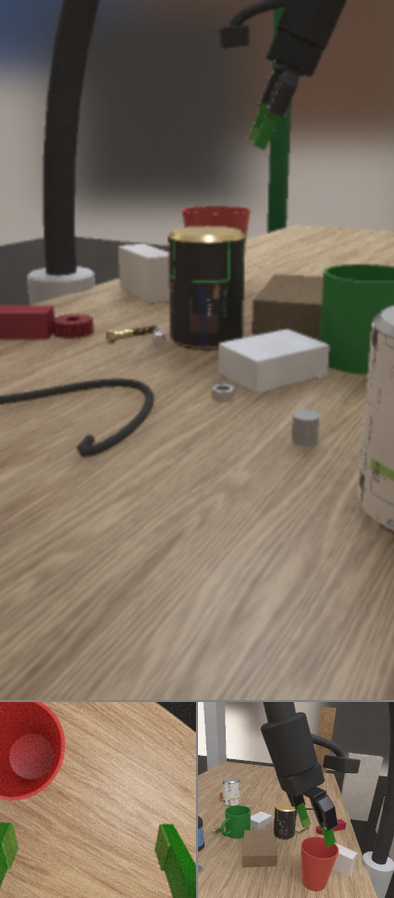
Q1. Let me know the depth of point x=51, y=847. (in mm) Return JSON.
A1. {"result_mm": 304}

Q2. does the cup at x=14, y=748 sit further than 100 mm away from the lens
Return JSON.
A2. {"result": true}

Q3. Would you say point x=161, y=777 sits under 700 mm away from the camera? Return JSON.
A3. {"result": true}

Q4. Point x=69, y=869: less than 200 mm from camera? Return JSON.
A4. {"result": false}

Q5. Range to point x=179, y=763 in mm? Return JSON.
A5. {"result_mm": 313}

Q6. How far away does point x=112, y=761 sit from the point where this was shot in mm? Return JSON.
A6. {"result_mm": 302}

